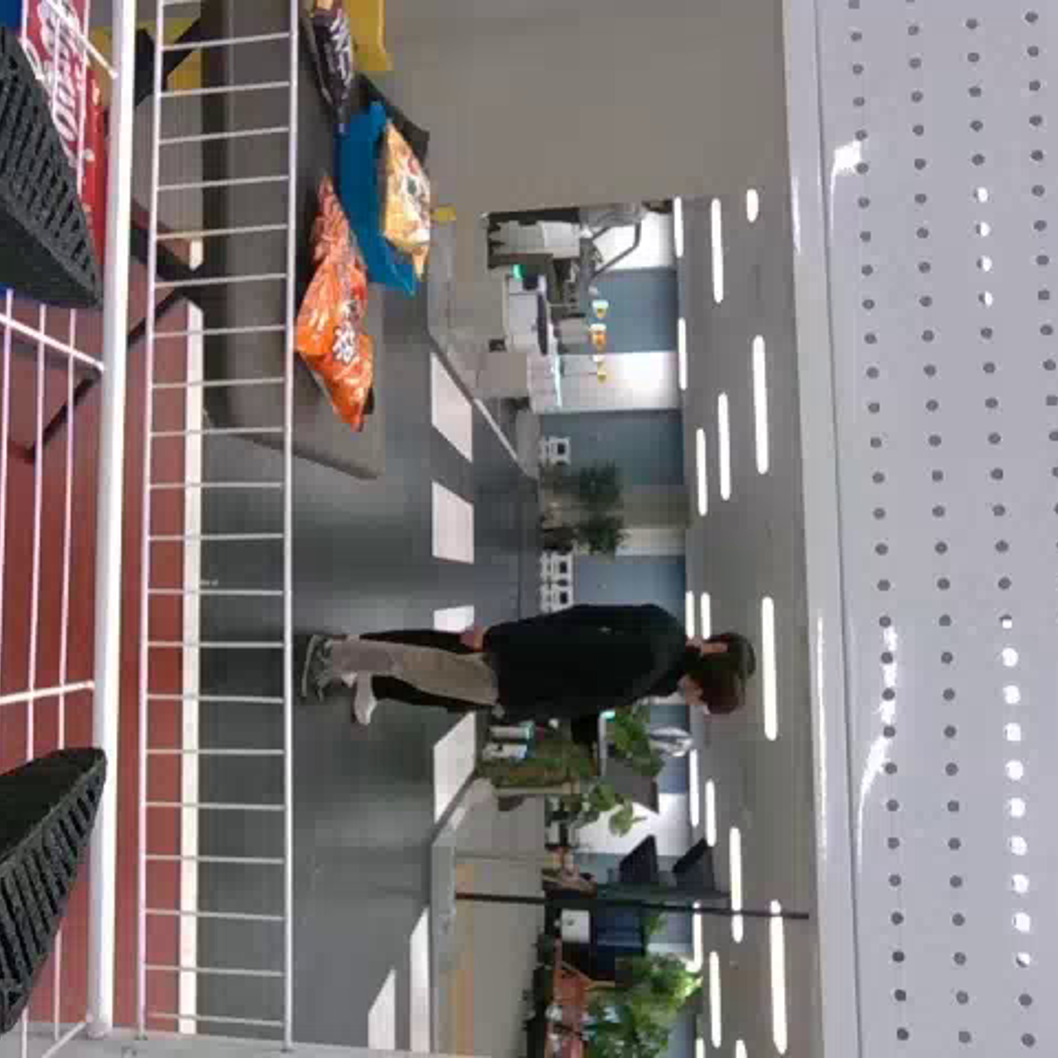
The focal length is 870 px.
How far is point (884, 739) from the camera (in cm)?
37.2
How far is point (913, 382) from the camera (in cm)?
38.2
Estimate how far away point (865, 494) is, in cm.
38.1
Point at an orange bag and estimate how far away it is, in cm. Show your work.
Pixel: (338, 351)
Edge pixels: (321, 191), (340, 415)
Apparent size = √((340 - 321)² + (415 - 191)²) = 225 px
Actual size ≈ 33.2 cm
Distance from the camera = focal length · actual size / apparent size = 870 · 33.2 / 225 = 128.4 cm
